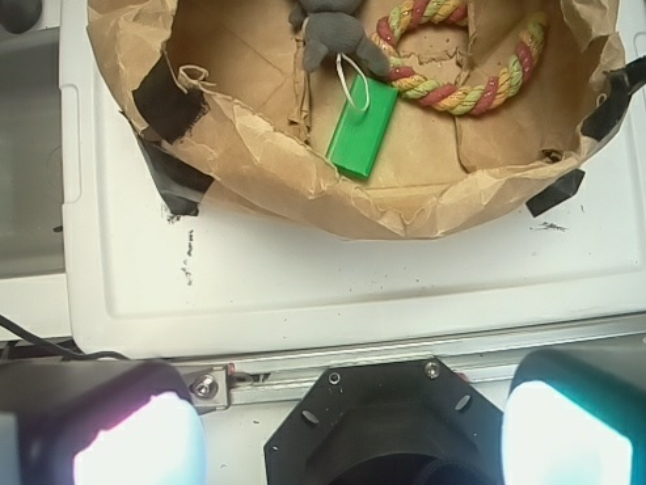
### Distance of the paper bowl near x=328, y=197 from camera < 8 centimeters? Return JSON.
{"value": false}

